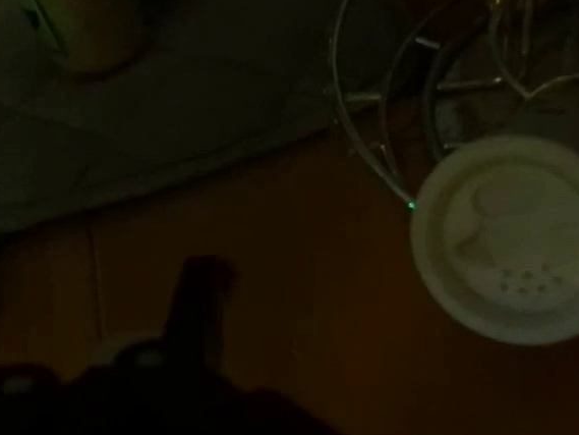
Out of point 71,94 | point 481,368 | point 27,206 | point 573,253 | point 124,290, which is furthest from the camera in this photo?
point 71,94

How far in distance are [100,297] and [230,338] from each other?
5.1cm

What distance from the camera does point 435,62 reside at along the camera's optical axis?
27.0 cm

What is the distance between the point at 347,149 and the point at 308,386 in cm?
9.1

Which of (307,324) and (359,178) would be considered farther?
(359,178)

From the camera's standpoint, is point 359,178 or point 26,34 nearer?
point 359,178

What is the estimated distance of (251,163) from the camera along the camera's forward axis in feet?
0.914

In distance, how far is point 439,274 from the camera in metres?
0.129

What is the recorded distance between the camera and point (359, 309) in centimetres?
23.8

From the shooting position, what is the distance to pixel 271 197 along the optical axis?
0.268 meters

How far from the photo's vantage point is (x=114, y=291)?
0.258 meters

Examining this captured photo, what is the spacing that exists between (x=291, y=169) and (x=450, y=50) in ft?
0.239

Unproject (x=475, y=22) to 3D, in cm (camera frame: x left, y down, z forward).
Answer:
(-7.1, -7.4, 28.2)

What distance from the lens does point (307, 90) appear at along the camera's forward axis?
0.288 m

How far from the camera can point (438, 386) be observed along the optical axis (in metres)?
0.219

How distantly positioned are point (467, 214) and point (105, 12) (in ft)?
0.686

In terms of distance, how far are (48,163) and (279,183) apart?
93 mm

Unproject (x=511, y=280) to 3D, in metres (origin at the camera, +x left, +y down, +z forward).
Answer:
(-0.037, 0.011, 0.126)

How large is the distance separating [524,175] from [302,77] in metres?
0.179

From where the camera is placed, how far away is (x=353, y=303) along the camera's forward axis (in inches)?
9.42

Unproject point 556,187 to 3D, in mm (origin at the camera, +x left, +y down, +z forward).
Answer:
(-43, -5, 121)

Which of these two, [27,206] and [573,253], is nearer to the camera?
[573,253]

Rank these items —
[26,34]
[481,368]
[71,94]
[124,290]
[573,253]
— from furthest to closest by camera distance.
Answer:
[26,34] > [71,94] > [124,290] > [481,368] > [573,253]
